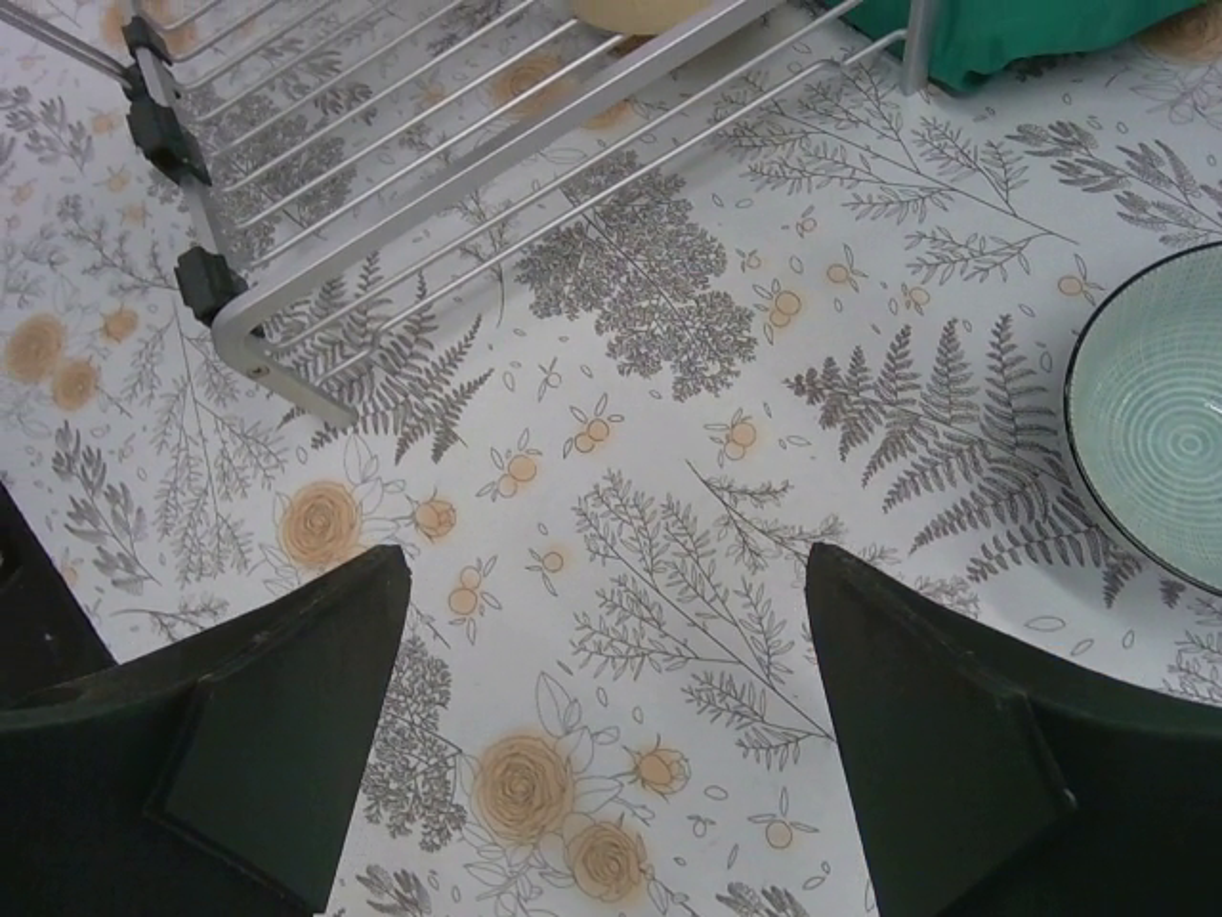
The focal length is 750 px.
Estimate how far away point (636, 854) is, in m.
0.274
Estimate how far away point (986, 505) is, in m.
0.277
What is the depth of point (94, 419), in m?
0.382
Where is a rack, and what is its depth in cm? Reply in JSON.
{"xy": [325, 132], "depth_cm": 39.3}
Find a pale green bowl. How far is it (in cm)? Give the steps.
Position in the image: (1142, 383)
Edge pixels: (1143, 272), (1143, 551)
Size in the image = 551 - 272 = 279 px
True size ≈ 8.8 cm
Distance from the camera = focal length · true size / size in the image = 750 · 8.8 / 279 = 23.7 cm
